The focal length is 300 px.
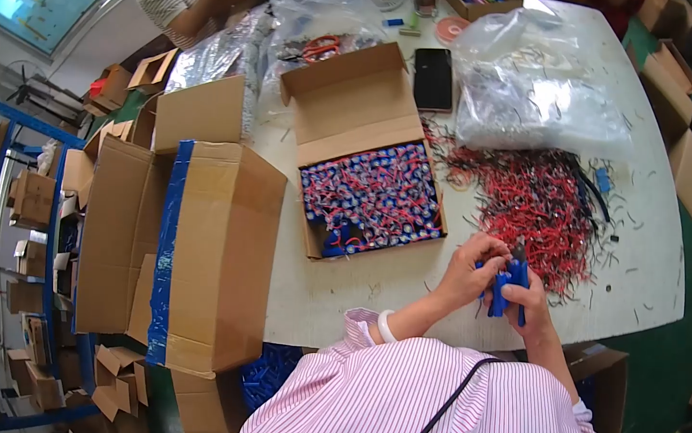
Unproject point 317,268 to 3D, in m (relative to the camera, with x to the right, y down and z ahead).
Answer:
(-0.049, 0.090, 0.506)

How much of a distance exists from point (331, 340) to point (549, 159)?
50.0 cm

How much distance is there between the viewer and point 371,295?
475mm

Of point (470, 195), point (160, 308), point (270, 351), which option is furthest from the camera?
point (270, 351)

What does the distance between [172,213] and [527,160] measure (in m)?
0.584

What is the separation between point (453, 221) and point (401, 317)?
187 millimetres

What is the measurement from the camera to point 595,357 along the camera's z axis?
0.560 m

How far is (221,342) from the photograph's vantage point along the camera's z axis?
373 millimetres

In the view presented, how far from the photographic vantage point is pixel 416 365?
0.951ft

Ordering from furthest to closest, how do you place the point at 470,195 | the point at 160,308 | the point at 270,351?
the point at 270,351, the point at 470,195, the point at 160,308

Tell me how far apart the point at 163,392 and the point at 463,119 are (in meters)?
2.237

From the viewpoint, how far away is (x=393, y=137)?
463 millimetres

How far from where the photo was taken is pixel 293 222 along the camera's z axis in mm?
542

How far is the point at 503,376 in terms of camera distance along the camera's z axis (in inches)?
9.53

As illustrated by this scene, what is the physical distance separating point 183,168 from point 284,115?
0.875ft

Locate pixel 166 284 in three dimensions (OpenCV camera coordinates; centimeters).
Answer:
(-26.7, 9.7, 37.5)

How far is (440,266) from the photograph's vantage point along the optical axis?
1.502 ft

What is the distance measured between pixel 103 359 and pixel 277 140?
7.132 ft

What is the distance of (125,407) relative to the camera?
127.0 cm

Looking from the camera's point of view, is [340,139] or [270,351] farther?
[270,351]

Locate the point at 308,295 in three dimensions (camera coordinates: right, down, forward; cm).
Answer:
(-6.5, 13.6, 50.1)

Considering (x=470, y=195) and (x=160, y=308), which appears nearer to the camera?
(x=160, y=308)
